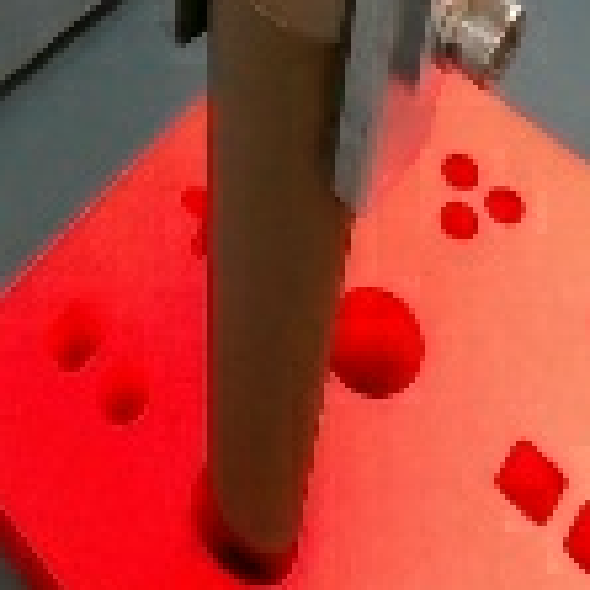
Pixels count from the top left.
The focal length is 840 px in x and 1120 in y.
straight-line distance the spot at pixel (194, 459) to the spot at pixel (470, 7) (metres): 0.182
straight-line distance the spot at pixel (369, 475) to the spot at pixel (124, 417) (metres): 0.089
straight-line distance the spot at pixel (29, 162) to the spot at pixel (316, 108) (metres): 0.282
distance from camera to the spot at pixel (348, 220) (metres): 0.165
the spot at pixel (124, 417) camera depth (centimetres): 29.7
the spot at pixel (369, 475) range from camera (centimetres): 27.2
